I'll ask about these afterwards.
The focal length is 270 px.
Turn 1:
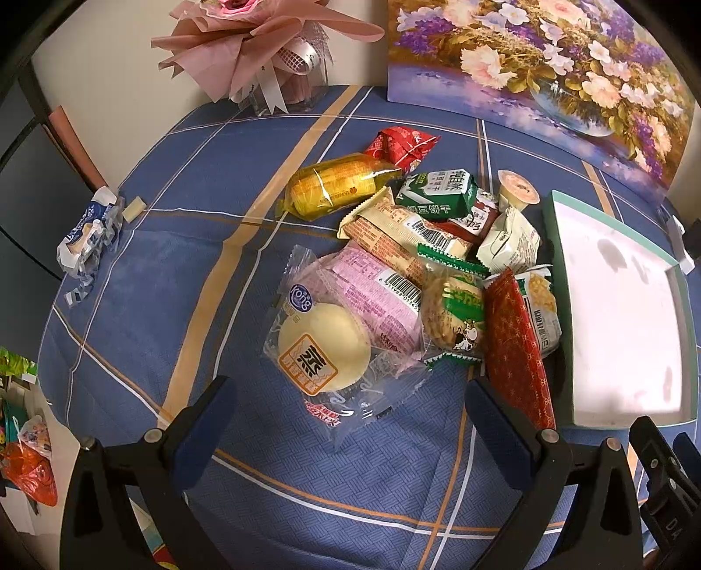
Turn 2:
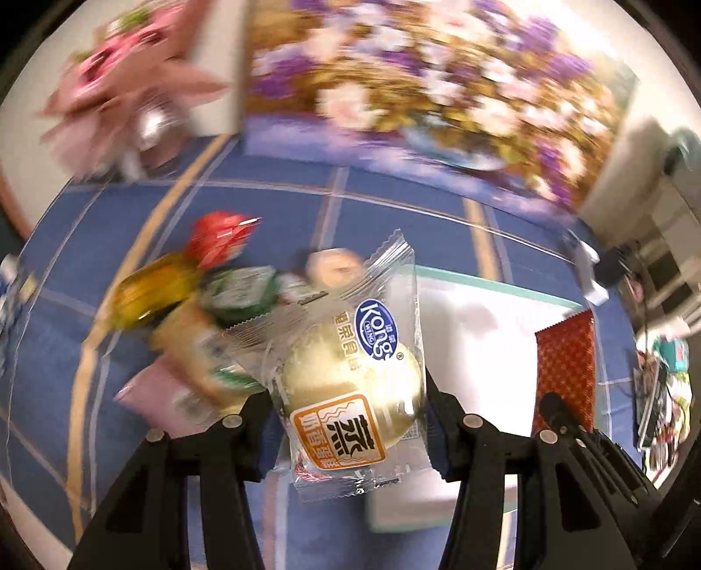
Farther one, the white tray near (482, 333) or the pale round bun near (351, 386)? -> The white tray
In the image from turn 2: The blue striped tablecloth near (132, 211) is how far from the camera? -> 27 centimeters
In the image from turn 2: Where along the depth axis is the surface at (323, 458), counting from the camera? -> 8 centimeters
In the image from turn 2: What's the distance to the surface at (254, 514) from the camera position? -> 15 centimeters
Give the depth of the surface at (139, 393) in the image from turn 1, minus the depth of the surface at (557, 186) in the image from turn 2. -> -13 centimeters
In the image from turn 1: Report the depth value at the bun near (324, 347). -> 14 centimeters
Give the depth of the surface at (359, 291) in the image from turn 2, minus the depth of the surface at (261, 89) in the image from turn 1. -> -19 centimeters
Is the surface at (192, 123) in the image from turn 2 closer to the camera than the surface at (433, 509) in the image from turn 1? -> No
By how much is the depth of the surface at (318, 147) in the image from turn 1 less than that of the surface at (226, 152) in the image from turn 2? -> 5 centimeters
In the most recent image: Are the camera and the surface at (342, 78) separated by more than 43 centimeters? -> No
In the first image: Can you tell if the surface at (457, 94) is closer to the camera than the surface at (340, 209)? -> No
